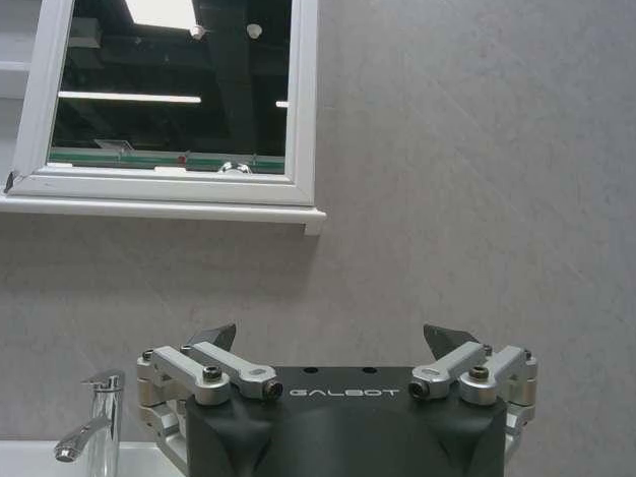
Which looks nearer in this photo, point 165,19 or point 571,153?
point 165,19

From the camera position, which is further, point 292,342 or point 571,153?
point 571,153

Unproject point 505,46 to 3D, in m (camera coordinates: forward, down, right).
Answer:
(0.851, -0.413, 0.403)

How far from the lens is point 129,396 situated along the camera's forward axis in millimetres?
665

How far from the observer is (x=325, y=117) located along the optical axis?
792 millimetres

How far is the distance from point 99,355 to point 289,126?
0.51 m

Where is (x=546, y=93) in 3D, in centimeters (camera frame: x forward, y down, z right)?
(83.6, -30.7, 48.1)

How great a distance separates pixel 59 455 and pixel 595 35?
123.1cm

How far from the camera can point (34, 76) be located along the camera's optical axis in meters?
0.65

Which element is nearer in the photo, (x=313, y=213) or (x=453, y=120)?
(x=313, y=213)

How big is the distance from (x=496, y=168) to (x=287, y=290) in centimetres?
48.2

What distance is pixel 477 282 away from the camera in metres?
0.75

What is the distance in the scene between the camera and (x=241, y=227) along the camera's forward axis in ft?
2.41

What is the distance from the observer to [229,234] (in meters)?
0.73

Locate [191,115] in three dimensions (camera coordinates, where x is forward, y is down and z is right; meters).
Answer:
(0.670, -0.210, -0.216)

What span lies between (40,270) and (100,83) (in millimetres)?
346

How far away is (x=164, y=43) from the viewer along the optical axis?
27.15 inches

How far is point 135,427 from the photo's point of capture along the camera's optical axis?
65.7 cm

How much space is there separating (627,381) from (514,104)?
0.58 m

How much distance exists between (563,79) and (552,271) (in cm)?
41.5

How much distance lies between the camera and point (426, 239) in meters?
0.76
